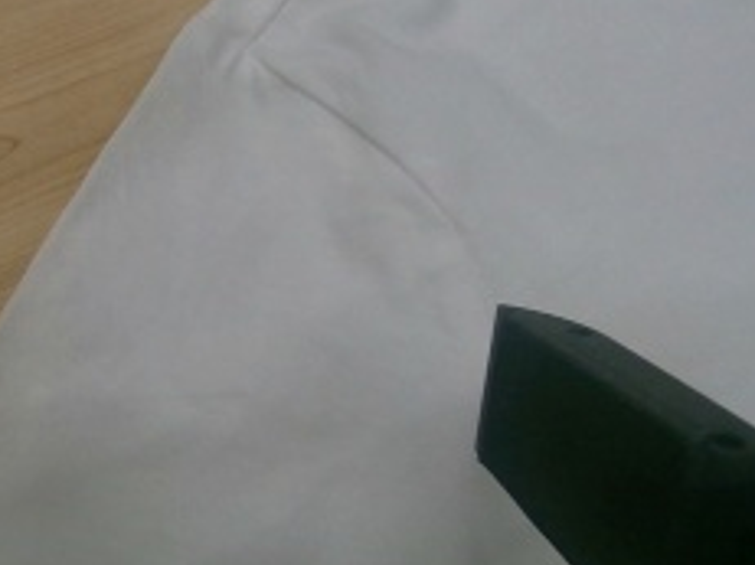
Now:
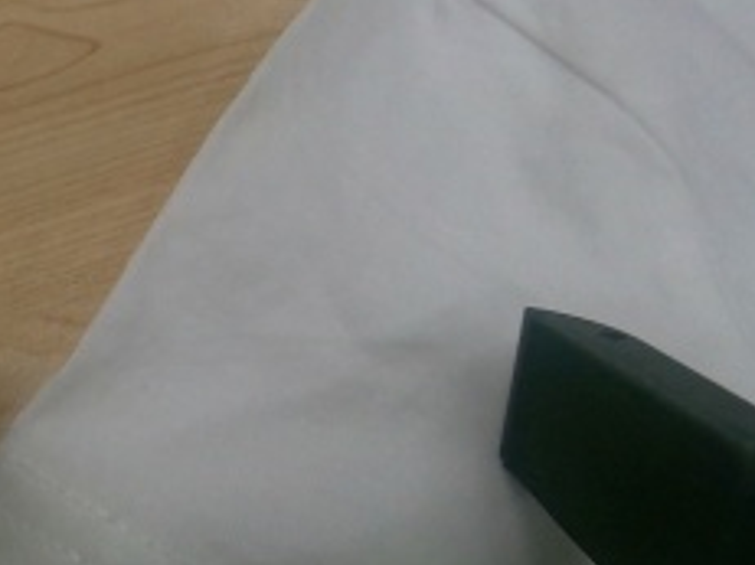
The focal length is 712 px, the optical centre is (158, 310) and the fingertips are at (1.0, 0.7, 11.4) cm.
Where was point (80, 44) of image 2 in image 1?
[3, 143]
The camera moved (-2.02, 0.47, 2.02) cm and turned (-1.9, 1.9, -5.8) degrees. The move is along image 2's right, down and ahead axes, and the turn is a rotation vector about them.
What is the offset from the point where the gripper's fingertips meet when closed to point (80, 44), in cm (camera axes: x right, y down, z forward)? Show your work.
Match in image 1: (3, 143)
Lens distortion: small
Corrected for the turn = (3, 143) rotated by (1.9, -1.9, 5.8) degrees = (-4, 100)
Disparity in x = -4 - 80 = -84 px
Pixels from centre = -4 - 158 = -162 px
Depth = (focal length × move right - pixels from centre × move ahead) / disparity = (712 × (-2.02) - (-162) × 2.02) / (-84) = (-1438.24 - (-327.24)) / (-84) = -1111 / (-84) = 13.2 cm
Right of the camera = (x - centre x) × depth / focal length = (80 - 158) × 13.2 / 712 = -1.4 cm
Down from the camera = (y - centre y) × depth / focal length = (44 - 310) × 13.2 / 712 = -4.9 cm
From the fingertips = (right, down, depth) - fingertips = (-1.4, -4.9, 13.2) - (1.0, 0.7, 11.4) = (-2.4, -5.6, 1.8) cm
Between the fingers? no
